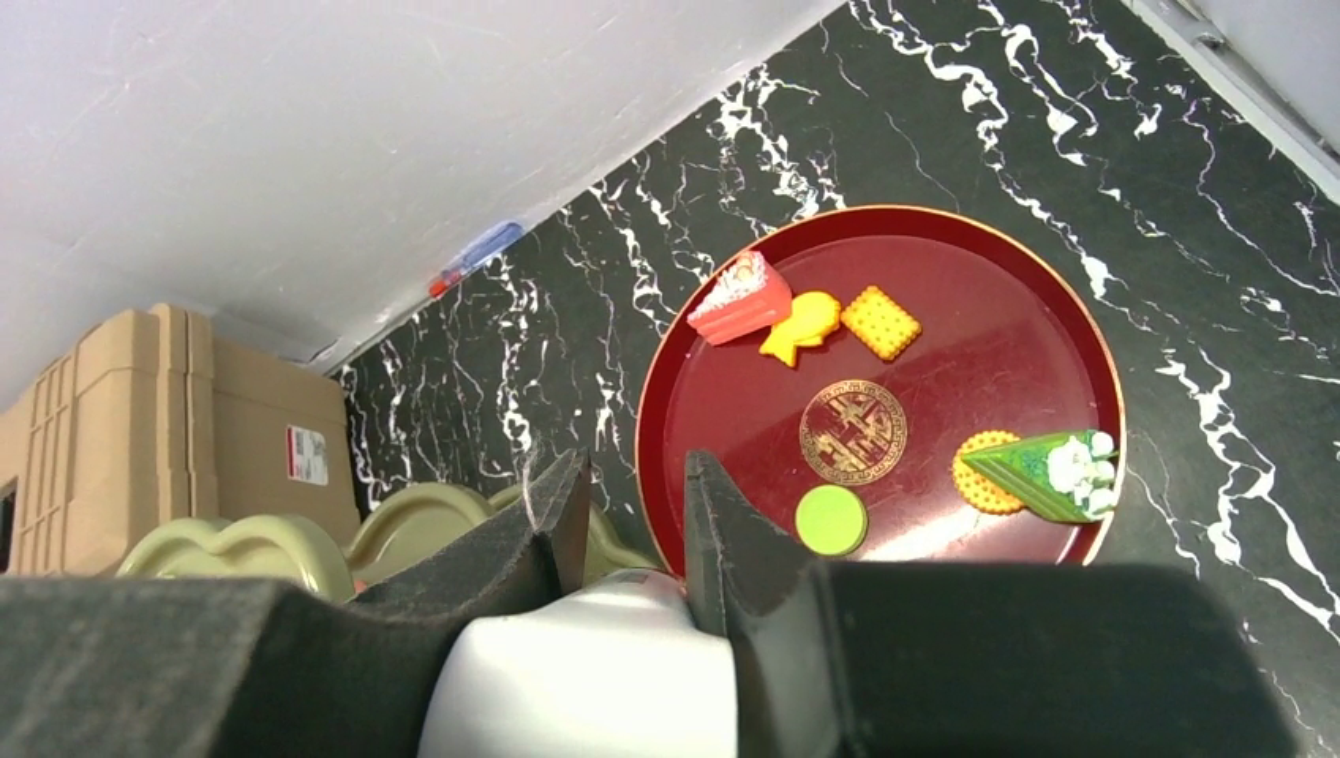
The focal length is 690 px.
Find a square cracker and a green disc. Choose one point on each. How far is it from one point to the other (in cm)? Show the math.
Square cracker: at (879, 321), depth ≈ 45.1 cm
Green disc: at (830, 518), depth ≈ 43.5 cm
Difference across the image ≈ 13.2 cm
Depth difference = 45.1 - 43.5 = 1.6 cm
Straight-line distance = √(difference across the image² + depth difference²) = √(13.2² + 1.6²) = 13.3 cm
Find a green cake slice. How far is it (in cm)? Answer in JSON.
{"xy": [1043, 471], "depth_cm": 34.8}
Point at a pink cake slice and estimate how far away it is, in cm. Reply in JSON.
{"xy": [740, 302], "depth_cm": 47.0}
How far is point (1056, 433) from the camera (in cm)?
39.4
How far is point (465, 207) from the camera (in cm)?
63.1
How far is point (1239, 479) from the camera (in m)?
0.353
